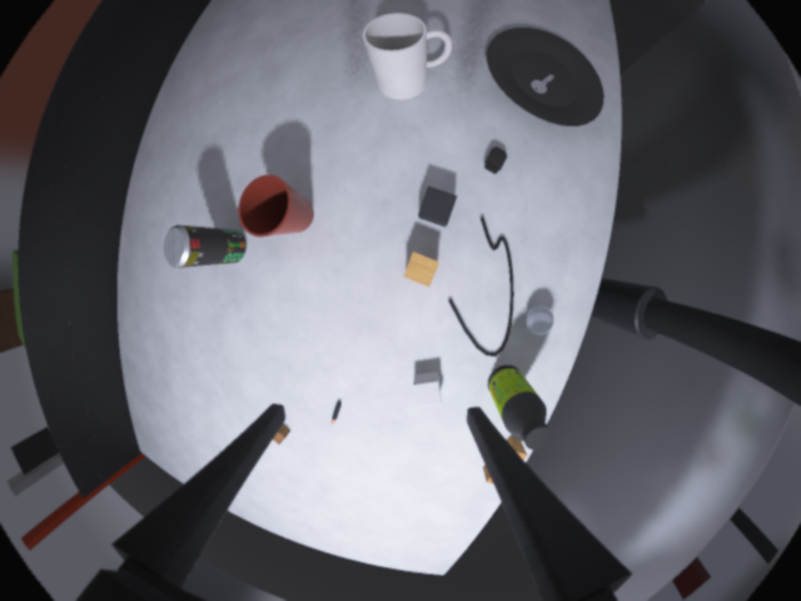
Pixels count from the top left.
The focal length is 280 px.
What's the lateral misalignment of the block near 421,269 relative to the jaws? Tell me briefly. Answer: Should be 4.1 cm to the right.
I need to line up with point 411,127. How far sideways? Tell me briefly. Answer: 3.3 cm to the right, approximately.
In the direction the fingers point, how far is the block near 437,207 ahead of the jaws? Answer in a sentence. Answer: That'd be 21.9 cm.
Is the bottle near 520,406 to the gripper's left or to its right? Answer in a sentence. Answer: The answer is right.
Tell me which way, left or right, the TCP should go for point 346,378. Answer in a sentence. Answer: Pretty sure it's left.
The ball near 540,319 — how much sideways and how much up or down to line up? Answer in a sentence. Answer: Go 19.7 cm to the right and 0.2 cm up.
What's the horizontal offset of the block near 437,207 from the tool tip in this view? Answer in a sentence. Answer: It comes to 6.1 cm to the right.
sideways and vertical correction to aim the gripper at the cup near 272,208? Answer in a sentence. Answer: Move 15.8 cm to the left and 15.0 cm up to align with the cup near 272,208.
